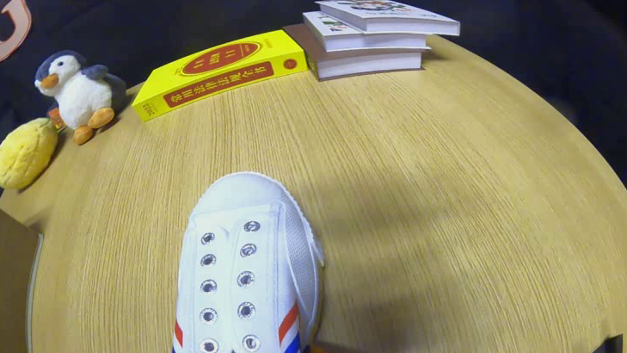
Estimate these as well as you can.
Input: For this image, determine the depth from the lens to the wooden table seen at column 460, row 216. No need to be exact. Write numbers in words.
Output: twenty centimetres
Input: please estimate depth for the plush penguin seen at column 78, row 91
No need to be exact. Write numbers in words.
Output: thirty-five centimetres
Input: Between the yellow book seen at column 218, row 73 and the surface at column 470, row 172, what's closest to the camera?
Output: the surface at column 470, row 172
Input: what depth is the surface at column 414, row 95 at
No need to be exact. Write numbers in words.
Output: thirty-two centimetres
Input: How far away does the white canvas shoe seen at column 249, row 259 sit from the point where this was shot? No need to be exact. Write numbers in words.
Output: fourteen centimetres
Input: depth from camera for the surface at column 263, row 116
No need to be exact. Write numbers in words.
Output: thirty-two centimetres
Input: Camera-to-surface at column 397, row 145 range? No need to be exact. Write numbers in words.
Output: twenty-six centimetres
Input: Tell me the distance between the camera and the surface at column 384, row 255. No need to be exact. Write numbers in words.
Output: eighteen centimetres
